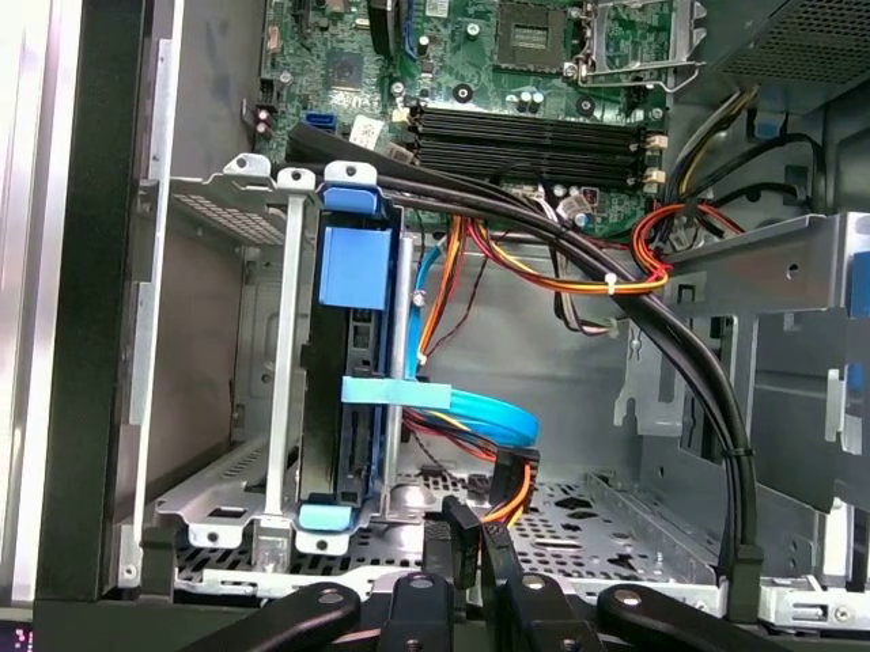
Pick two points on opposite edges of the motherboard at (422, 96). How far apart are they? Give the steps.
Real size ≈ 24.2 cm
Opposite edges: (261, 81), (665, 120)
Apparent size = √((665 − 261)² + (120 − 81)²) = 406 px
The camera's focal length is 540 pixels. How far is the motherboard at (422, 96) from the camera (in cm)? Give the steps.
Depth = focal length × real size ÷ apparent size = 540 × 24.2 ÷ 406 = 32.2 cm
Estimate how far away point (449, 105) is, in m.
0.319
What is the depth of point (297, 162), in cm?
28.0
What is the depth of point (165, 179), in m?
0.166
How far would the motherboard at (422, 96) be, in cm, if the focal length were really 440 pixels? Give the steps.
Depth = focal length × real size ÷ apparent size = 440 × 24.2 ÷ 406 = 26.2 cm
